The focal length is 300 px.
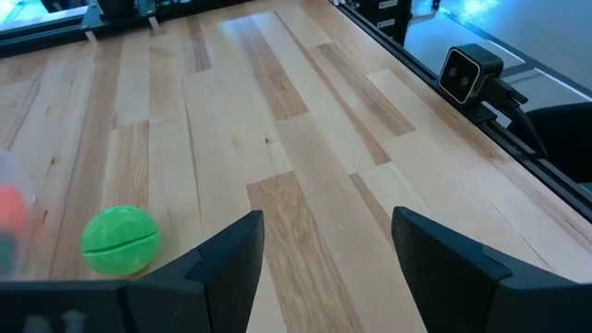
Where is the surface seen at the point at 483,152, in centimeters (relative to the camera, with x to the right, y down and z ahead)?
(17.2, -1.6, 27.8)

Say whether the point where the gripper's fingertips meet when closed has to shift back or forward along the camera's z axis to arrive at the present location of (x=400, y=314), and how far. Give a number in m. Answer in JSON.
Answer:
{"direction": "forward", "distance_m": 0.085}

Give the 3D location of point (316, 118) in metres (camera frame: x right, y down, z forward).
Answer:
(0.020, -0.056, 0.331)

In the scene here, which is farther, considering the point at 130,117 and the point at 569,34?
the point at 569,34

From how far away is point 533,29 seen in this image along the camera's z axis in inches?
83.41

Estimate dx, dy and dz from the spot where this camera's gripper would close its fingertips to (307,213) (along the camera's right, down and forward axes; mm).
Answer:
(-3, 17, 142)

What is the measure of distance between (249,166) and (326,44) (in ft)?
0.82

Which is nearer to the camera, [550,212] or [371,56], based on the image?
[550,212]

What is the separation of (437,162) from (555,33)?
2578 millimetres

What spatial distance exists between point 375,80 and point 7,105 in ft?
1.63

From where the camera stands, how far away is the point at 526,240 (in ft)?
0.72

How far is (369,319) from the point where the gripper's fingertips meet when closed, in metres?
0.12

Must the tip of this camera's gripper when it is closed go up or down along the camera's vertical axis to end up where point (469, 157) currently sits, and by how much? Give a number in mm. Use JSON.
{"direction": "up", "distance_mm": 30}

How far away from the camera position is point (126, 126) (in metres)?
0.35

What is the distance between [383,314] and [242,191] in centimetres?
15.3

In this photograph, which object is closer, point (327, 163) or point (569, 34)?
point (327, 163)

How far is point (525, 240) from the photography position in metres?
0.22

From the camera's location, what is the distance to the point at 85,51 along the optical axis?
504 millimetres

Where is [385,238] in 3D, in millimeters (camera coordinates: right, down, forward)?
(66, 53, 231)

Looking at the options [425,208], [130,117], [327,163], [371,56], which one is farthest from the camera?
[371,56]

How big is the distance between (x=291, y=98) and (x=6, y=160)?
0.32 meters

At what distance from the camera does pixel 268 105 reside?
1.164 ft

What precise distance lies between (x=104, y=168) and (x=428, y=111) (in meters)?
0.35

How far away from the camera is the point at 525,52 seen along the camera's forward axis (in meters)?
1.94

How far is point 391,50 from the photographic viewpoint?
1.352 ft

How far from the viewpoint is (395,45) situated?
41.8 centimetres

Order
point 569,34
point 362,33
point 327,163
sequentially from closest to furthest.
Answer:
point 327,163
point 362,33
point 569,34
